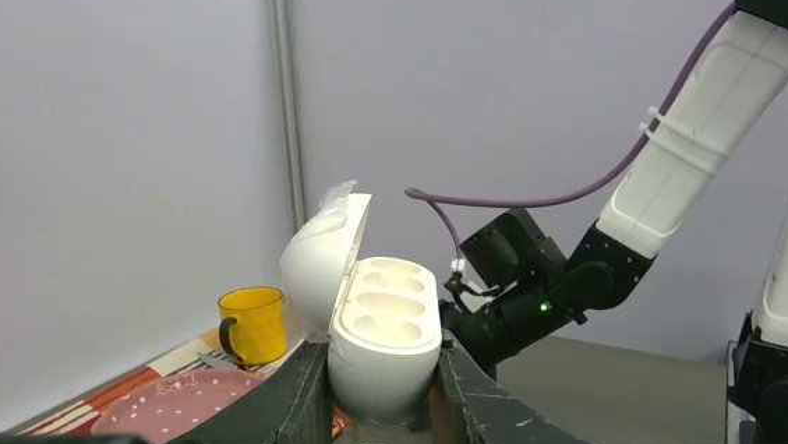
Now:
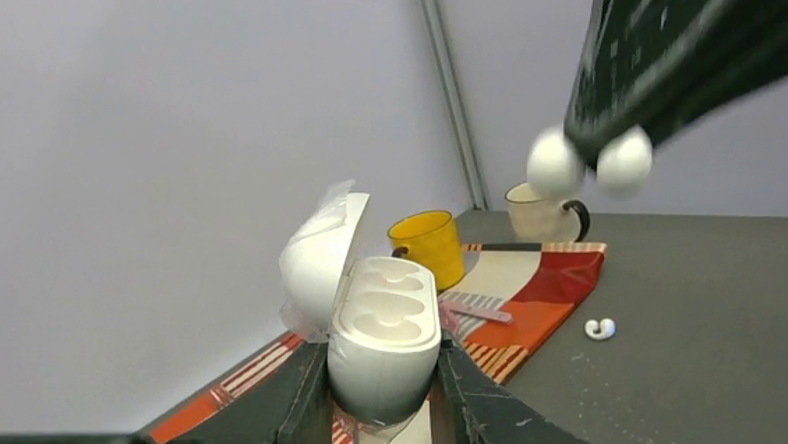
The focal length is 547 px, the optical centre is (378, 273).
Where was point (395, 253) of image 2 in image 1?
[224, 322]
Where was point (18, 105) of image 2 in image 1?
out of view
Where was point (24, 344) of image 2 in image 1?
out of view
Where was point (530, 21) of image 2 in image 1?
[374, 136]
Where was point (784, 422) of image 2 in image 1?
out of view
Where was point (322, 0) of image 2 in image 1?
[189, 71]
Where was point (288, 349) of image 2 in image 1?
[92, 409]
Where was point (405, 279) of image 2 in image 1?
moved
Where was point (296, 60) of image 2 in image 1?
[152, 119]
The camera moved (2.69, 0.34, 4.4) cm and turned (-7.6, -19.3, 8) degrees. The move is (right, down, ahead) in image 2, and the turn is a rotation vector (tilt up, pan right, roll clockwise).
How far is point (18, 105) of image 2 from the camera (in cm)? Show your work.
Same point in image 1: out of view, so can't triangulate
Estimated depth ≈ 56.1 cm
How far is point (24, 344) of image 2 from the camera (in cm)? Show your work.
Same point in image 1: out of view, so can't triangulate
Estimated depth ≈ 58.4 cm
